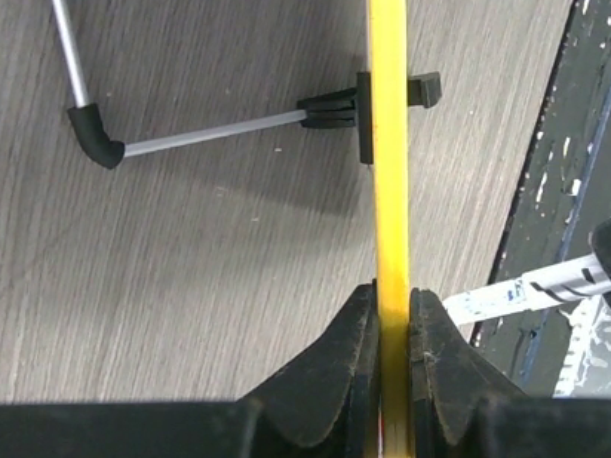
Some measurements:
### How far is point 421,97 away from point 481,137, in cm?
8.0 cm

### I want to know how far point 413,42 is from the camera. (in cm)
32.9 cm

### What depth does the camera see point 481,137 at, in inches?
14.6 in

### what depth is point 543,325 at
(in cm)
44.3 cm

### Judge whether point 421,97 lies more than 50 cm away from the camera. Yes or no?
no

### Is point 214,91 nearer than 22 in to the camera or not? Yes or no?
yes

